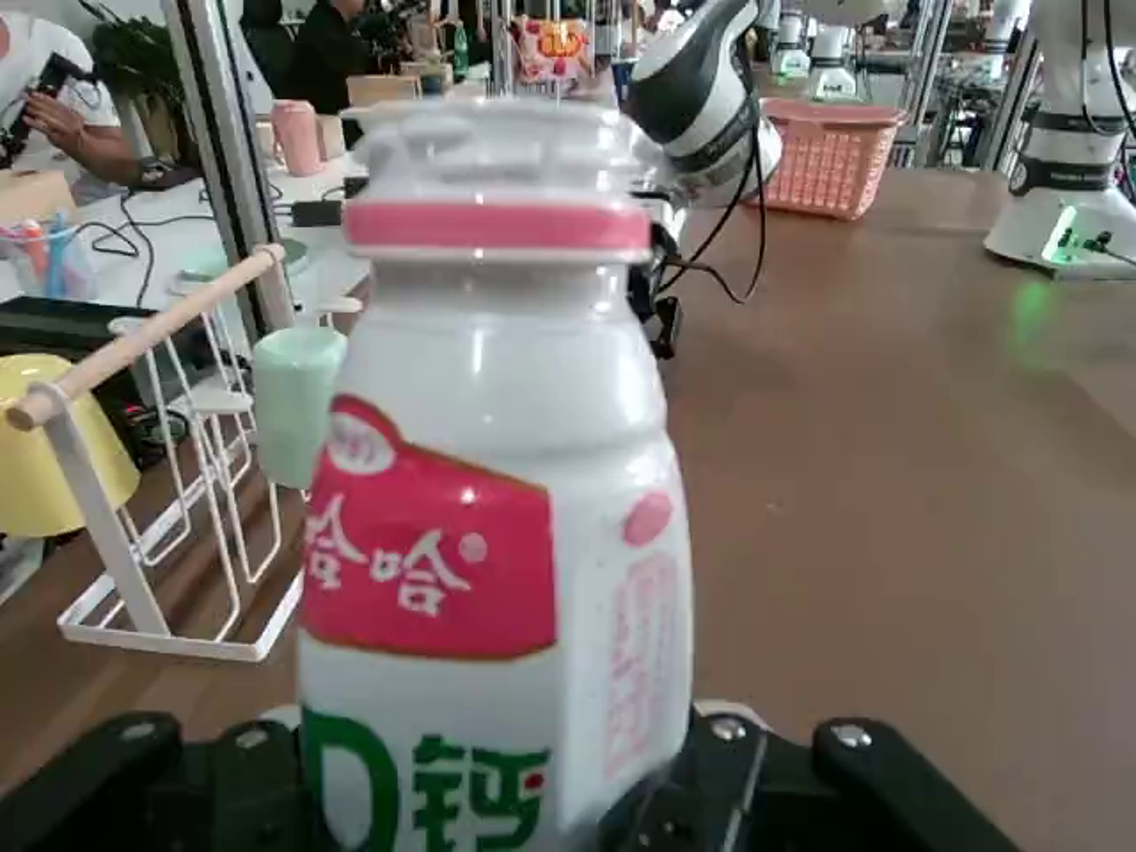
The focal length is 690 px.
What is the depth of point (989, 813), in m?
0.339
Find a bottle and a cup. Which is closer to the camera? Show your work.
Bottle: at (494, 616), depth ≈ 8.0 cm
Cup: at (297, 359), depth ≈ 39.6 cm
Depths: 8.0 < 39.6
Closer to the camera: bottle
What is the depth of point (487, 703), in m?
0.082
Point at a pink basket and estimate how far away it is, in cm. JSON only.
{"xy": [838, 142], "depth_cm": 119.0}
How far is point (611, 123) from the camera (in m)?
0.084
